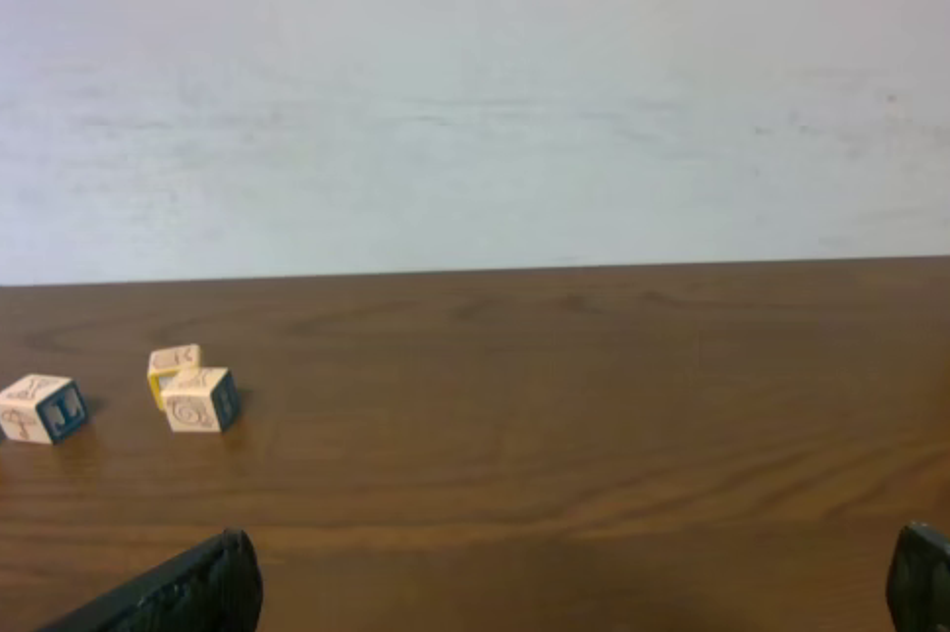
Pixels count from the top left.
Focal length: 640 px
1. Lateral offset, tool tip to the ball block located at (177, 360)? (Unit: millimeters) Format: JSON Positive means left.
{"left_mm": 251}
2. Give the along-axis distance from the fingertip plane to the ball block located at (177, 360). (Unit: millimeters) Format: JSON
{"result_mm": 297}
